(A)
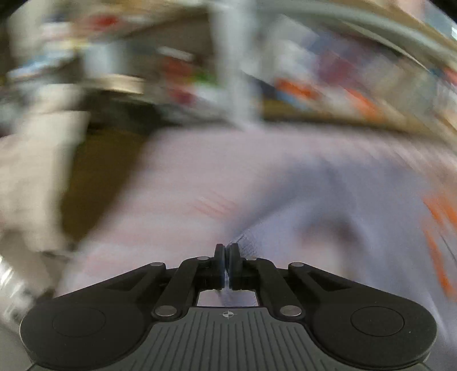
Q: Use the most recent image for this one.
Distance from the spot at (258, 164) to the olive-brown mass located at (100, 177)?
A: around 26.6 cm
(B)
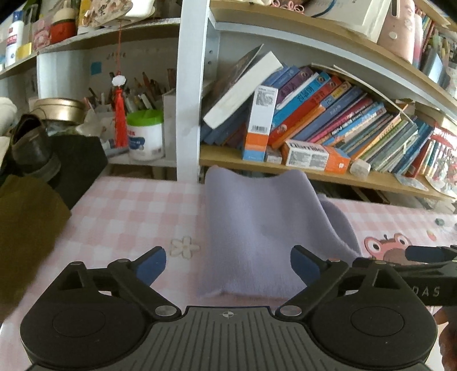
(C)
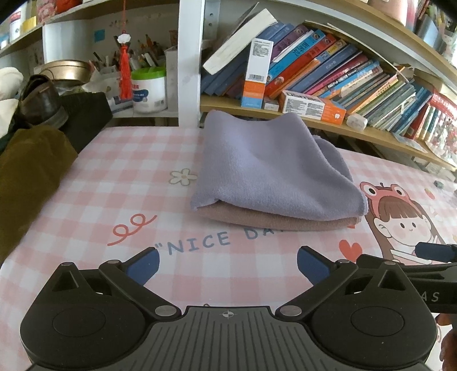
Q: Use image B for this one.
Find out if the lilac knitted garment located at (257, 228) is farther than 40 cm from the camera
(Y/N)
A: N
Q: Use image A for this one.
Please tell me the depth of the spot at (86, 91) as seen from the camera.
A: around 48.1 cm
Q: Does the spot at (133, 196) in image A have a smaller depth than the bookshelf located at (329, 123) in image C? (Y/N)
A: Y
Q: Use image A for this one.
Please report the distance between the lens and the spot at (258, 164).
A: around 36.7 cm
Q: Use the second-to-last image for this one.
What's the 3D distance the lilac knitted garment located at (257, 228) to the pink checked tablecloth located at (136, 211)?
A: around 19.1 cm
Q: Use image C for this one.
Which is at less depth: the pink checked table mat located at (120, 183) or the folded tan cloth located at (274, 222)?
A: the folded tan cloth
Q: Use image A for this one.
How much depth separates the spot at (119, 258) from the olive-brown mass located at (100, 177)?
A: around 5.1 cm
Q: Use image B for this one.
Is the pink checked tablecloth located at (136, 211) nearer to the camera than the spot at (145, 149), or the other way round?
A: the pink checked tablecloth located at (136, 211)
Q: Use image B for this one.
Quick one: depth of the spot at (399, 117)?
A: around 38.9 cm
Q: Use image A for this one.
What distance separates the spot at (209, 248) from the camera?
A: around 24.7 cm
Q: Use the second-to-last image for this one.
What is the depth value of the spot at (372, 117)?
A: around 39.6 cm
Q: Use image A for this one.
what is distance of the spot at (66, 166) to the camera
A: around 30.6 cm
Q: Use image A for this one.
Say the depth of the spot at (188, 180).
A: around 35.2 cm
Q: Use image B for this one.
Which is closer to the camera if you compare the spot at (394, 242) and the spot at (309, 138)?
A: the spot at (394, 242)
